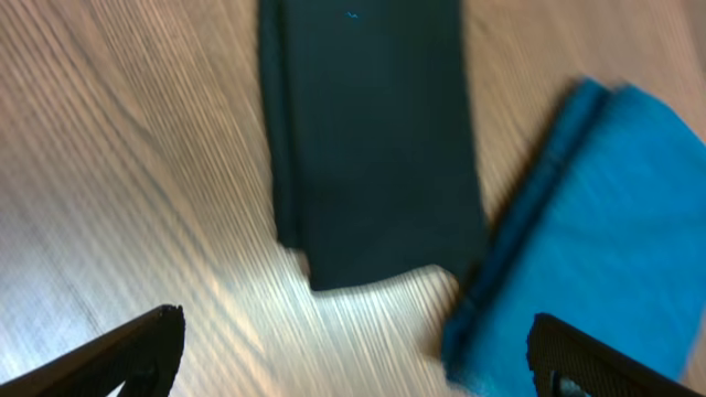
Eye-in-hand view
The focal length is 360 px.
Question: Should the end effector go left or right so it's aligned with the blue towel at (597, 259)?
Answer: right

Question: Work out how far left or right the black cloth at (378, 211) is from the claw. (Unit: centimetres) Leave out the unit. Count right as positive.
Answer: +1.7

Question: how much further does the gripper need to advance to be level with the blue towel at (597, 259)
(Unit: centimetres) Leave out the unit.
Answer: 16.2

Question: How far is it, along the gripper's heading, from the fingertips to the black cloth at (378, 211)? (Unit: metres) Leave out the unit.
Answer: 0.144

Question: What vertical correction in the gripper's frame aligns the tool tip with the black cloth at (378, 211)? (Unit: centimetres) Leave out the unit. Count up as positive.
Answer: -4.2

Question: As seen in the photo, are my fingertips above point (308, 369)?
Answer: yes

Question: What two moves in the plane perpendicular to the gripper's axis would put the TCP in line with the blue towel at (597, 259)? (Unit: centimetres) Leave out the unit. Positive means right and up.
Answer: [+19.3, -9.5]

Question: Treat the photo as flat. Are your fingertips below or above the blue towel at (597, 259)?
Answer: below

